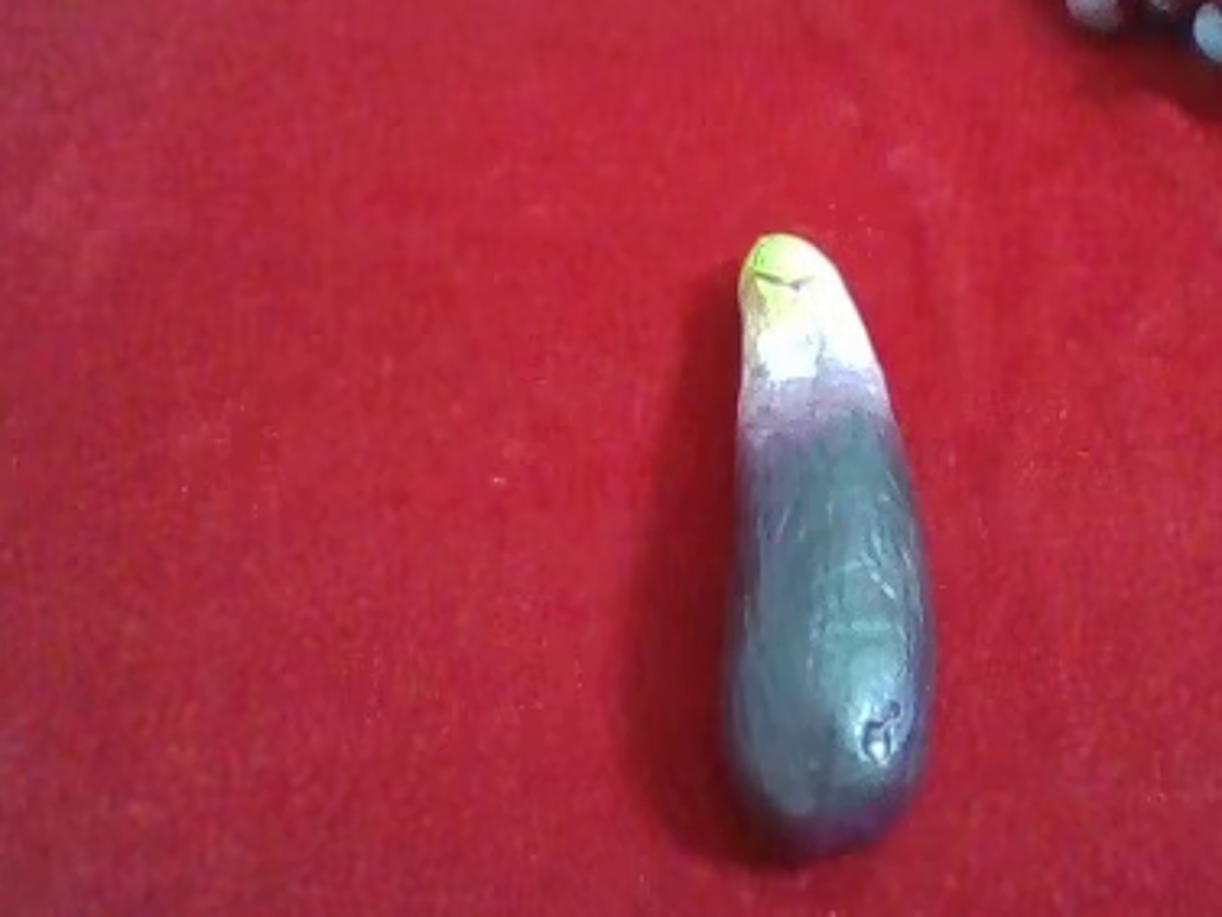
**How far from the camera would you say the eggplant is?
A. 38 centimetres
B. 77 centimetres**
A

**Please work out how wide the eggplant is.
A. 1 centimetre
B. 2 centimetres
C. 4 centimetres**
C

